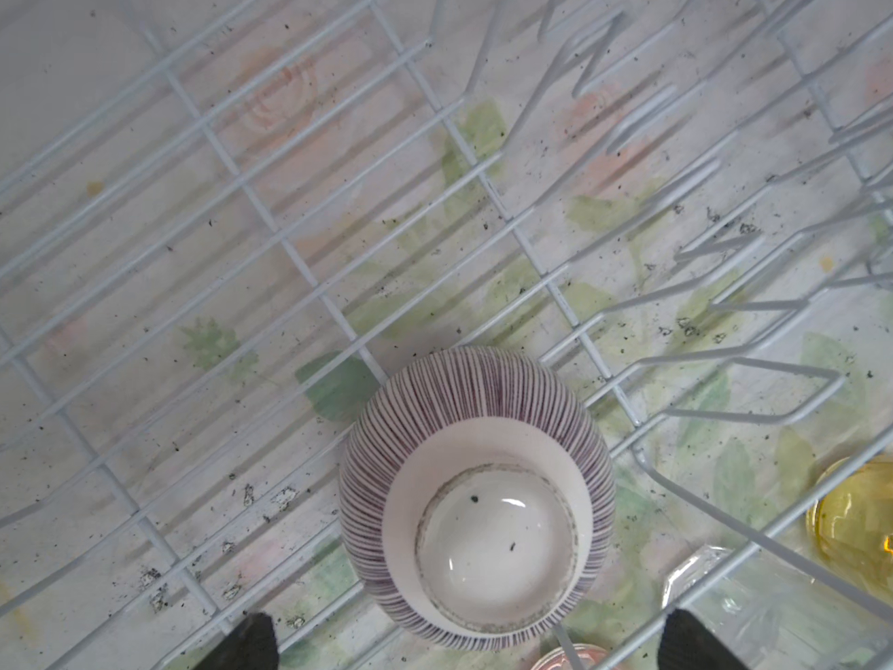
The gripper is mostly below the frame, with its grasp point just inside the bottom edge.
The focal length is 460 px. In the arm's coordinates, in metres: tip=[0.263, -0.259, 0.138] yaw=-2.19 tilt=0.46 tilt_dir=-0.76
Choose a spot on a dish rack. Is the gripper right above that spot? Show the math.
Dish rack: pixel (820, 153)
Where the gripper would land: (457, 562)
Gap right in the image ≈ 0.187 m
Gap up in the image ≈ 0.155 m
Image right, in the arm's axes = (cos(yaw), sin(yaw)) = (cos(-2.19), sin(-2.19)) = (-0.580, -0.814)
Image up, in the arm's axes = (-sin(yaw), cos(yaw)) = (0.814, -0.580)
Move = gap right × image right + gap up × image up = 0.187 × (-0.580, -0.814) + 0.155 × (0.814, -0.580) = (0.018, -0.242) m
New position = tip + move = (0.263, -0.259) + (0.018, -0.242) = (0.281, -0.501) m
Length of the move = √(0.018² + (-0.242)²) = 0.243 m
Lined up (within 0.02 m)? 0.243 ≥ 0.02, so no
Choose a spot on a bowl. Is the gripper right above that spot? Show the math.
Bowl: pixel (476, 478)
Where the gripper would land: (457, 562)
Gap right in the image ≈ 0.005 m
Gap up in the image ≈ 0.023 m
Image right, in the arm's axes = (cos(yaw), sin(yaw)) = (cos(-2.19), sin(-2.19)) = (-0.580, -0.814)
Image up, in the arm's axes = (-sin(yaw), cos(yaw)) = (0.814, -0.580)
Move = gap right × image right + gap up × image up = 0.005 × (-0.580, -0.814) + 0.023 × (0.814, -0.580) = (0.016, -0.017) m
New position = tip + move = (0.263, -0.259) + (0.016, -0.017) = (0.279, -0.276) m
Length of the move = √(0.016² + (-0.017)²) = 0.023 m
Lined up (within 0.02 m)? 0.023 ≥ 0.02, so no
